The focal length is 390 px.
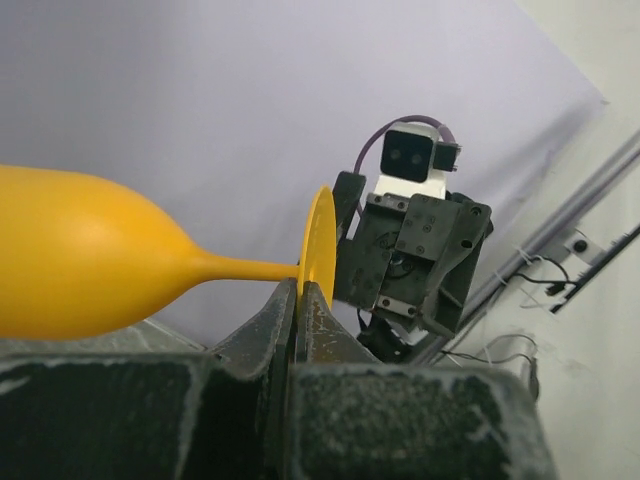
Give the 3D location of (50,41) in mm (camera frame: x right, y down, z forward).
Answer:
(-450, -337, 649)

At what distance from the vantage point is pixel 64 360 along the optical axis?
0.126 feet

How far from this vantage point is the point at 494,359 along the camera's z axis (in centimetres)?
92.0

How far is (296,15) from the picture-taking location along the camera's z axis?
0.639 m

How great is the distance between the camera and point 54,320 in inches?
5.80

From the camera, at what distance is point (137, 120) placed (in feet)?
2.280

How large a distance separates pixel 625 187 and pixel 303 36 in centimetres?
71.2

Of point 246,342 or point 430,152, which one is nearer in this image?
point 246,342

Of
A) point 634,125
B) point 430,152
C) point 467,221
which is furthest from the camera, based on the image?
point 634,125

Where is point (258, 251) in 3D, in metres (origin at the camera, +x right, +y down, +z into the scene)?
(-0.122, 0.018, 0.791)

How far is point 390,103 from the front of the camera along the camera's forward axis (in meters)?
0.696

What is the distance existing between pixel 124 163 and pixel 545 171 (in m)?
0.806

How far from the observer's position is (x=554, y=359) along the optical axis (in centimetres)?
103.0

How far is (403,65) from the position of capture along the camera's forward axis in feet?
2.207

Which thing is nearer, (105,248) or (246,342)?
(246,342)

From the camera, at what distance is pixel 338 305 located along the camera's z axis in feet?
2.668

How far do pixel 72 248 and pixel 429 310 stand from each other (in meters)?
0.176

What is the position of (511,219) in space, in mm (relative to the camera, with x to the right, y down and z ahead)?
(393, -47, 795)

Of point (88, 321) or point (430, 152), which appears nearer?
point (88, 321)

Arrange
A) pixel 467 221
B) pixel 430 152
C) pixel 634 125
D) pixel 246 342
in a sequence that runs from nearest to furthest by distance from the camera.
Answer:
pixel 246 342 < pixel 467 221 < pixel 430 152 < pixel 634 125

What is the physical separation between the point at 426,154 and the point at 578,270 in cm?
56.8

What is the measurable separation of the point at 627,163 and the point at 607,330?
56.6 centimetres

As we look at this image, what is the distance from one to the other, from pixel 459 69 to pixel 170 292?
2.222 ft
